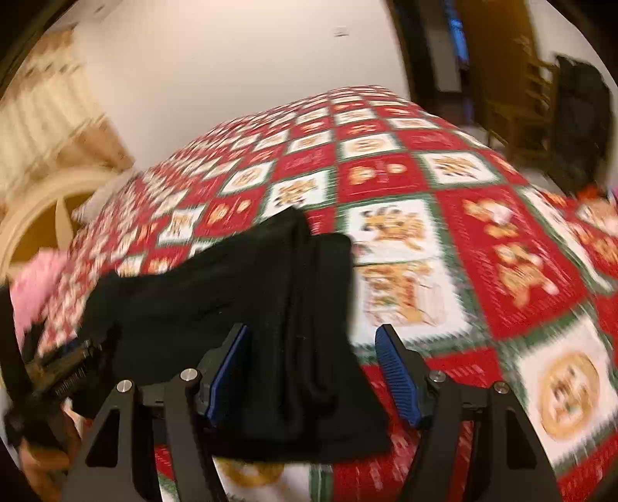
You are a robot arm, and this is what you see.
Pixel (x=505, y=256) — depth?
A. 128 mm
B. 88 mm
A
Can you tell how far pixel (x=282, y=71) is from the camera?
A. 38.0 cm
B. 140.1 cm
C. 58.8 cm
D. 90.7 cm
B
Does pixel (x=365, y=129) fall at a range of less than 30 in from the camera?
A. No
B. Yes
B
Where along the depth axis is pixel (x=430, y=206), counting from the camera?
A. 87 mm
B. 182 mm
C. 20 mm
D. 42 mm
B
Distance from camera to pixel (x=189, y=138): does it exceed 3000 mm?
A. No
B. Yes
A
